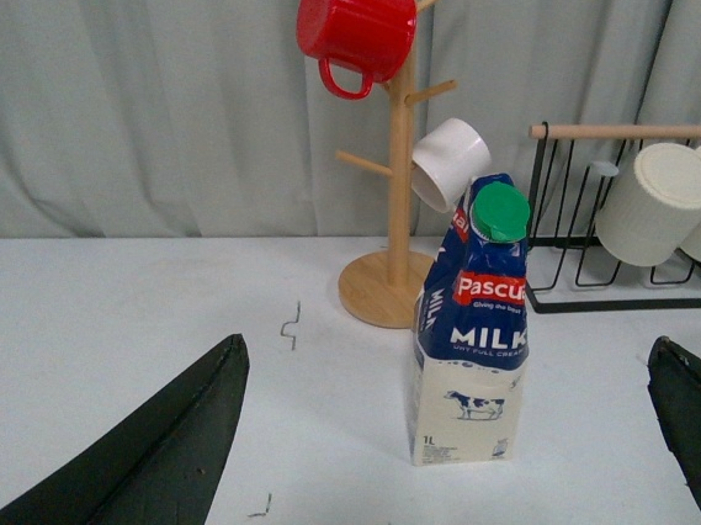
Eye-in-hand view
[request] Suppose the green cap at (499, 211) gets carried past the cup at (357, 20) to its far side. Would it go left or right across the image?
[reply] left
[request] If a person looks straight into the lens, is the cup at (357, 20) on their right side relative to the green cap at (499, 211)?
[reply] yes
